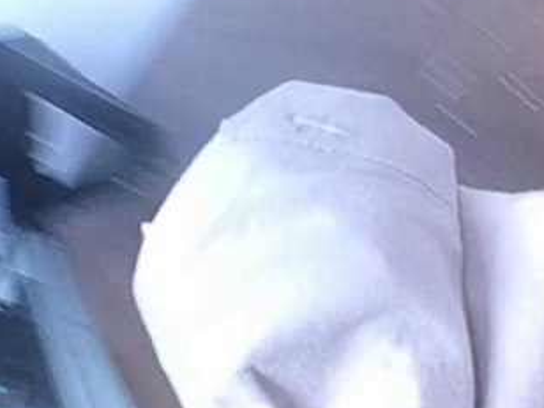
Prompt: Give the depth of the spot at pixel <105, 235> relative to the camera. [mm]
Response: 435 mm, roughly.

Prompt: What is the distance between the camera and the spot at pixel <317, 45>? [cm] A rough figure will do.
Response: Estimated at 34 cm.

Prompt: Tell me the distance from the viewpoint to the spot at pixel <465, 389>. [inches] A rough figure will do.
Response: The camera is 3 in from the spot at pixel <465, 389>.

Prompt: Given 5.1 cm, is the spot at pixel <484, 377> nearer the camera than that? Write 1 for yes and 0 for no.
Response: 0

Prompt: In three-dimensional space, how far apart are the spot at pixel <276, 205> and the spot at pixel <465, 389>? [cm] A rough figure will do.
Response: Just about 3 cm.

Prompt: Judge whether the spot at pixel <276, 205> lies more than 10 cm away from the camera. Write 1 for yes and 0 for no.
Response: 0

